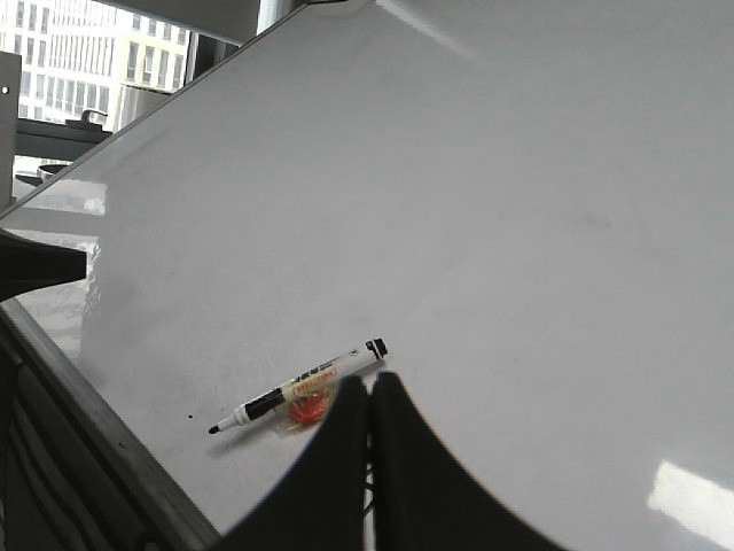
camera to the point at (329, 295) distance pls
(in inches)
Around 19.3 inches.

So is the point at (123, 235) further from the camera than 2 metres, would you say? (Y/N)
N

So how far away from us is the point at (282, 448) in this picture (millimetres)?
I'd estimate 397 millimetres.

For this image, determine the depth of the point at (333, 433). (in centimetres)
8.8 centimetres, roughly.

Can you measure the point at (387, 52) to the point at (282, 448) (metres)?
Roughly 0.603 metres.

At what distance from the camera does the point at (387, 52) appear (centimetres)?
Approximately 80.8 centimetres.

